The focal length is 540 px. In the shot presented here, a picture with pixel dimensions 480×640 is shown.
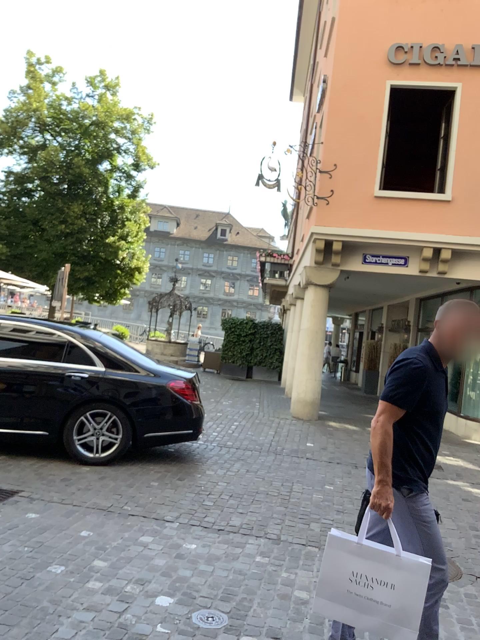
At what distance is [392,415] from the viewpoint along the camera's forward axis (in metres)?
2.38

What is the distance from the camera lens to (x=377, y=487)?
2281 millimetres

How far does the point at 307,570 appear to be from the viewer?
3568 mm

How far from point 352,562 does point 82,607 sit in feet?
4.91

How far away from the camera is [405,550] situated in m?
2.29

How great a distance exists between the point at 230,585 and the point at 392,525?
140 cm

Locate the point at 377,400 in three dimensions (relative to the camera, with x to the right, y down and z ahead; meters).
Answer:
(0.60, 0.36, 2.35)

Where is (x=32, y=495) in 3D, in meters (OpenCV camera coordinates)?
(-1.77, 1.50, 4.55)

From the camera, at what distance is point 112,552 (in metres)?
3.54

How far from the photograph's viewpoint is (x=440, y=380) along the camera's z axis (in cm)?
246

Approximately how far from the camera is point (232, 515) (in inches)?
179

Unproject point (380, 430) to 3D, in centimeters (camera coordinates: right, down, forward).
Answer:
(60, 49, 233)

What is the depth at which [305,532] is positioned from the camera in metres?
4.25

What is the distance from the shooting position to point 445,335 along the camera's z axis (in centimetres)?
239
